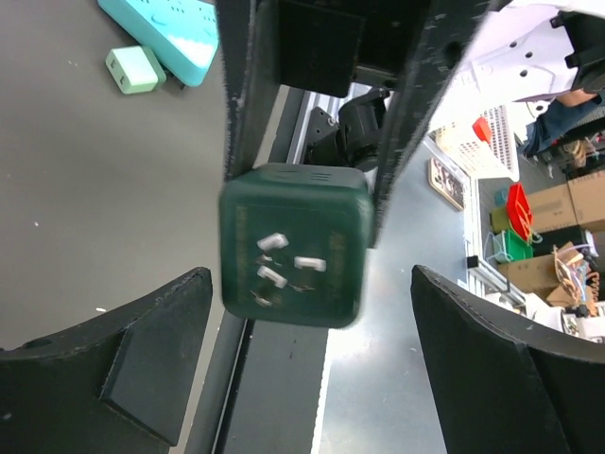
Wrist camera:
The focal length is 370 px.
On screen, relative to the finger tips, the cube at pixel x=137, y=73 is higher.
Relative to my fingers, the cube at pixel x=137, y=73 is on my left.
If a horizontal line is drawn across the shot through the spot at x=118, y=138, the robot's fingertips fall below it.
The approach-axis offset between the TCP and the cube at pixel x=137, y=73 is 0.284 meters.
